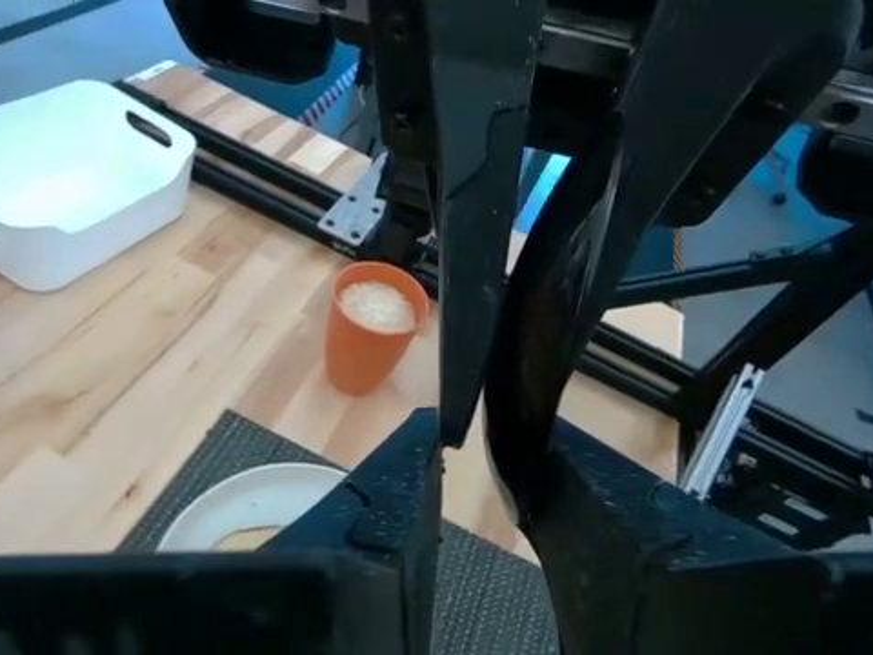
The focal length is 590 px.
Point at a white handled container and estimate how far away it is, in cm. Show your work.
Position in the image: (51, 153)
Edge pixels: (29, 96), (84, 274)
Size in the image = sqrt((84 - 29)**2 + (274 - 96)**2) = 186 px
Actual size ~ 17.2 cm
Depth = focal length * actual size / size in the image = 590 * 17.2 / 186 = 54.6 cm
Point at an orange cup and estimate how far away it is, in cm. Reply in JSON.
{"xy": [379, 328], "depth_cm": 47.1}
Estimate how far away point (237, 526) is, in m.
0.416
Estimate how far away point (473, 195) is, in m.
0.095
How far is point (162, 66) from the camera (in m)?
0.759
